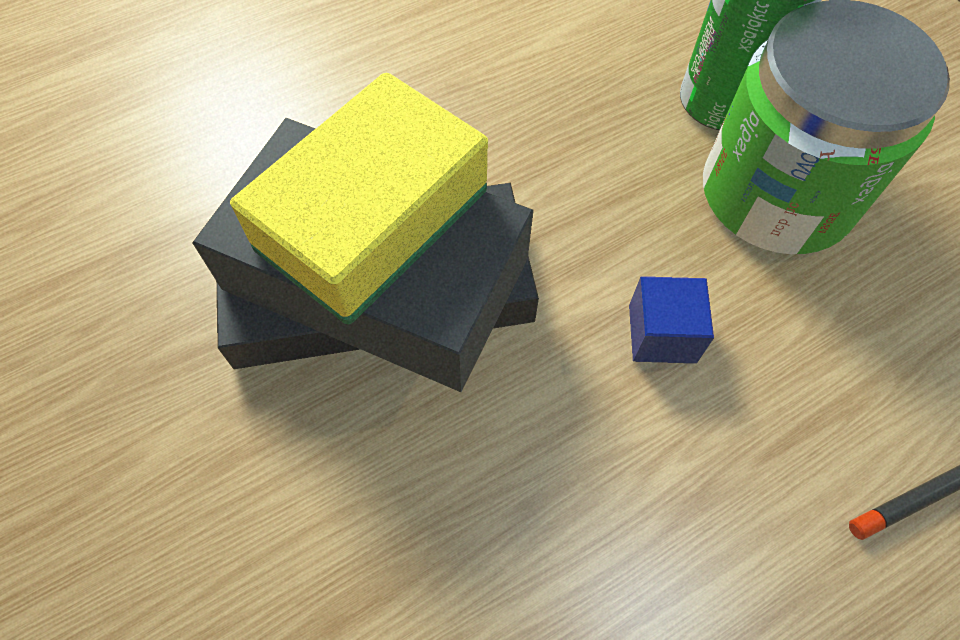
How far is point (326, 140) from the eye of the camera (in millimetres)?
303

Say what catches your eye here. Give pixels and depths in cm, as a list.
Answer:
- cube [670, 320]: 35.2 cm

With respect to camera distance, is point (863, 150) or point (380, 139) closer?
point (380, 139)

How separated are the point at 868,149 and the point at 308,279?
0.253 m

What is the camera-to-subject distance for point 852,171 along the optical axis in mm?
336

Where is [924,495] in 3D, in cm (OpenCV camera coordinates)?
(20.4, 8.1, 33.8)

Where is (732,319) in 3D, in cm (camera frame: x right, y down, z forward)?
(13.3, 0.0, 38.9)

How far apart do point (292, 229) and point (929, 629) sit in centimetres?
32.0

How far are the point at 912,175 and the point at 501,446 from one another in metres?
0.294

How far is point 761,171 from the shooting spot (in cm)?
36.1

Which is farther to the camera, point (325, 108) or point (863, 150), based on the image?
point (325, 108)

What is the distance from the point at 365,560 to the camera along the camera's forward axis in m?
0.333

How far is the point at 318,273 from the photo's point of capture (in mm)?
277

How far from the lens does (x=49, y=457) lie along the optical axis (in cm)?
35.3

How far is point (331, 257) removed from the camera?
0.278 m

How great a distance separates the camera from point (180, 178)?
0.428m

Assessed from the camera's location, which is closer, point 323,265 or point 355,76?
point 323,265

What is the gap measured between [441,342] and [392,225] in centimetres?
5.2
